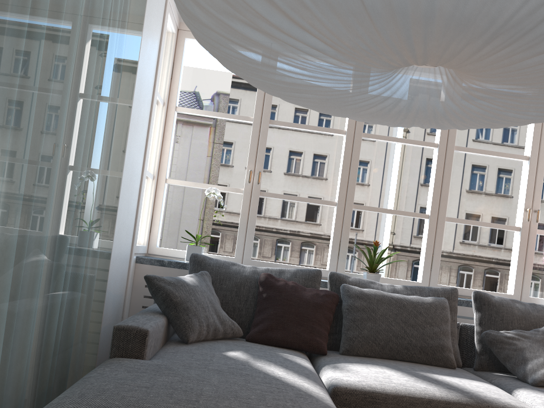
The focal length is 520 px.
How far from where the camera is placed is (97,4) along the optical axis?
2.15 metres

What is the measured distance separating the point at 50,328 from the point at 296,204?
5759cm

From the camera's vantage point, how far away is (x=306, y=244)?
58.5 m

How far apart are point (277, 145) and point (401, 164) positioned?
14.5 metres

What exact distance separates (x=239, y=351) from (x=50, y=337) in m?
0.88

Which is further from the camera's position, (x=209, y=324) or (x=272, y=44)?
(x=209, y=324)

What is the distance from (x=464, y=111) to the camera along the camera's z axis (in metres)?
1.65

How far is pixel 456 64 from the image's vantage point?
1300 mm

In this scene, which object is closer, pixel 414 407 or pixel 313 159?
pixel 414 407

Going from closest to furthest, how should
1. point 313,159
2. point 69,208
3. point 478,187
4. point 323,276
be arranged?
point 69,208, point 323,276, point 478,187, point 313,159

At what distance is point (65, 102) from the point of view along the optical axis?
6.28 feet

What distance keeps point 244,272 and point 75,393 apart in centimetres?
164

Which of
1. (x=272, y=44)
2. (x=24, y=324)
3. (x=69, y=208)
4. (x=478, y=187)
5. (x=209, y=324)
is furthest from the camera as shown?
(x=478, y=187)

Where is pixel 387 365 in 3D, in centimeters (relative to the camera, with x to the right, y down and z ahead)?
(60, 84, 265)

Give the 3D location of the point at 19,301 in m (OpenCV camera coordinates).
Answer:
(-0.84, 0.32, 1.69)

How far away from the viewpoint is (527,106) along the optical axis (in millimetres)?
1508

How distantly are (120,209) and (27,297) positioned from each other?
45.3 inches

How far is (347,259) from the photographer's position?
56.8 m

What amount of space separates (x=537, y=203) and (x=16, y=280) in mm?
3580

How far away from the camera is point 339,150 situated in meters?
58.7

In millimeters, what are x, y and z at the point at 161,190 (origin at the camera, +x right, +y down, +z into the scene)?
(-799, -99, 3767)

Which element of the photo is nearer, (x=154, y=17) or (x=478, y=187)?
(x=154, y=17)

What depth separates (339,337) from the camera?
3.00 metres
